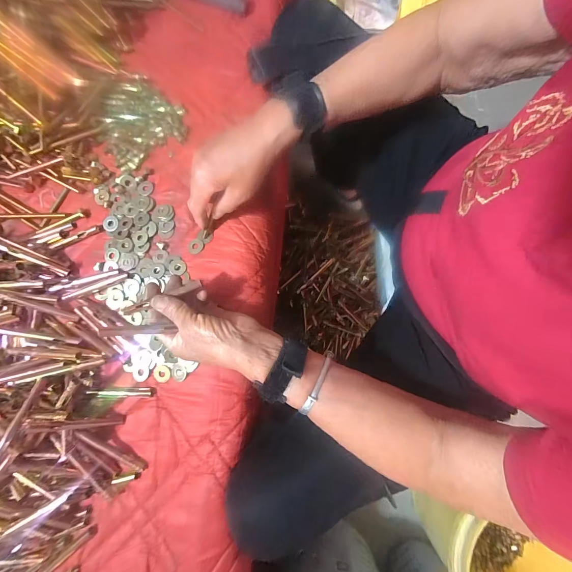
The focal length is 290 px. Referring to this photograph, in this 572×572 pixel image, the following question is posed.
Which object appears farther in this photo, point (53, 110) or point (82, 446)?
point (53, 110)

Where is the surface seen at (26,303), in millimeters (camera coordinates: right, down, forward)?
(-323, 21, 359)

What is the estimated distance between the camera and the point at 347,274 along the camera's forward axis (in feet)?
2.145

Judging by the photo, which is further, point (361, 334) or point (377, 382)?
point (361, 334)

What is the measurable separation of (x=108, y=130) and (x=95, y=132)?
19 millimetres

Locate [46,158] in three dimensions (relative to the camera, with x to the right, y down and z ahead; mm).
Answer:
(-341, -181, 409)

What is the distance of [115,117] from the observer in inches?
16.72

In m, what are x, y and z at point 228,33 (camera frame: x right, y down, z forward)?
(-0.088, -0.383, 0.437)

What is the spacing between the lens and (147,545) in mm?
320

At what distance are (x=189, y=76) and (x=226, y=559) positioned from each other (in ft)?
2.054

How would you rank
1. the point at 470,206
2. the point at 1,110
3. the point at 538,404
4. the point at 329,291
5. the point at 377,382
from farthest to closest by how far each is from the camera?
the point at 329,291 > the point at 1,110 > the point at 377,382 > the point at 470,206 > the point at 538,404

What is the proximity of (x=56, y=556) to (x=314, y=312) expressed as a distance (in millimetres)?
491

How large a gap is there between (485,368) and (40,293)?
0.506 m

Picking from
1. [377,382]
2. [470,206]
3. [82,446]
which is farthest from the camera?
[82,446]

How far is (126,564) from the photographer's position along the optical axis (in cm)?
31.9

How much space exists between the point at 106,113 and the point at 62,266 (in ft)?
0.776

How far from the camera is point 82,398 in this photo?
348 mm

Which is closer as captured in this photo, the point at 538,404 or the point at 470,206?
the point at 538,404

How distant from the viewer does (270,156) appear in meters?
0.300

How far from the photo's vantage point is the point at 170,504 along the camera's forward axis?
0.328 meters

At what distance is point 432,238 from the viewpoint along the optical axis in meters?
0.328

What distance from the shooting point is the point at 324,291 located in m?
0.619
